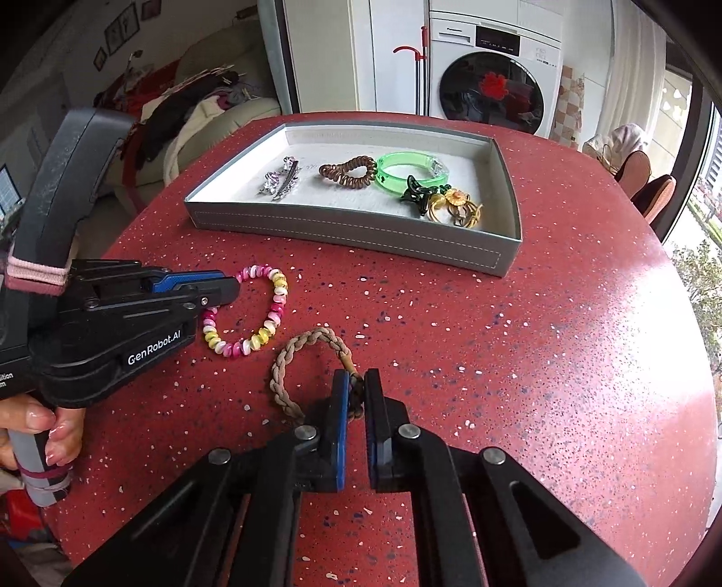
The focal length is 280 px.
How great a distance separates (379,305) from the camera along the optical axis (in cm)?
17.5

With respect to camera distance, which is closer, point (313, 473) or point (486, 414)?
point (313, 473)

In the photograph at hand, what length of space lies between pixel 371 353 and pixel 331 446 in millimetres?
88

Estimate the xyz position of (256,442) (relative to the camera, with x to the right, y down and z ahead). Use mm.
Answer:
(-52, 71, 129)

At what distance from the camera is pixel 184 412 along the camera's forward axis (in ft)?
0.46

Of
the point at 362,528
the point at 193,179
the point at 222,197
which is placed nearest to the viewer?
the point at 362,528

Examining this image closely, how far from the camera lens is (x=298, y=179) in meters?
0.27

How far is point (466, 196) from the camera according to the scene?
0.24 metres

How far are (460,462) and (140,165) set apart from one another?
1.42 m

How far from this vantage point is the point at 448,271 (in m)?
0.19

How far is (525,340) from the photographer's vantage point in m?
0.15

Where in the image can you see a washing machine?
[491,86]

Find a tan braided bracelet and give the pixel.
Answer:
(311, 339)

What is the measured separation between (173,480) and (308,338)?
12.3cm

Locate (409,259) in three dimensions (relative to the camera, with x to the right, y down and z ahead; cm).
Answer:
(4.0, -3.5, 19.6)

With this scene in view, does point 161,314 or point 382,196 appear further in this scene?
point 382,196

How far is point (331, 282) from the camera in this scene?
0.19 meters

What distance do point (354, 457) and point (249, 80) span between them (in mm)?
1547

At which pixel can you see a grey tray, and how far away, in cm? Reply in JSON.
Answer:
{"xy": [361, 226], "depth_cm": 18.5}

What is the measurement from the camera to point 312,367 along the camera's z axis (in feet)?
0.50
